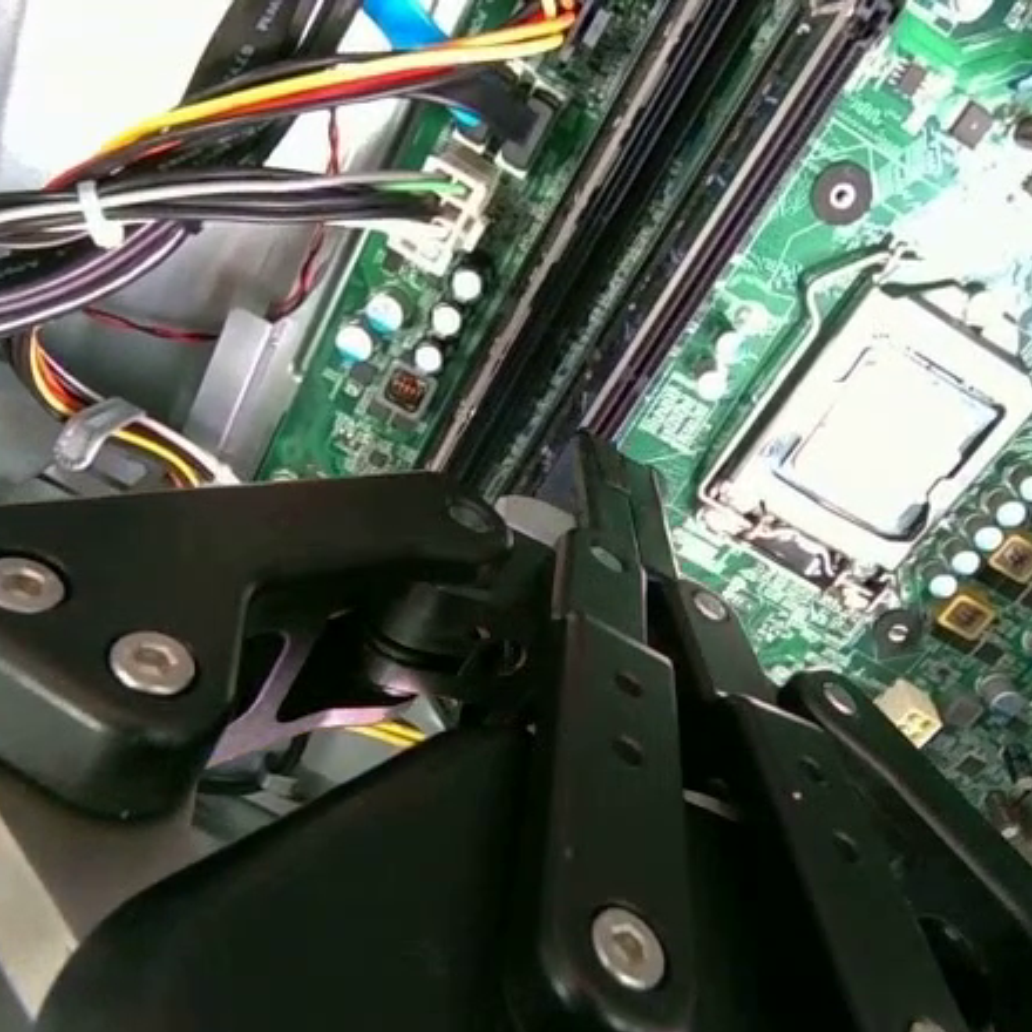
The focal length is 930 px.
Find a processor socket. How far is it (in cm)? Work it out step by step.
Location: (894, 411)
Endpoints: (794, 528), (964, 328)
Apparent span = √((964 - 794)² + (528 - 328)²) = 262 px
Real span ≈ 5.5 cm
Distance = focal length × real span / apparent span = 930 × 5.5 / 262 = 19.5 cm
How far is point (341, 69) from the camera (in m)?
0.136
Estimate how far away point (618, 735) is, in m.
0.084
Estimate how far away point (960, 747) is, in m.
0.246
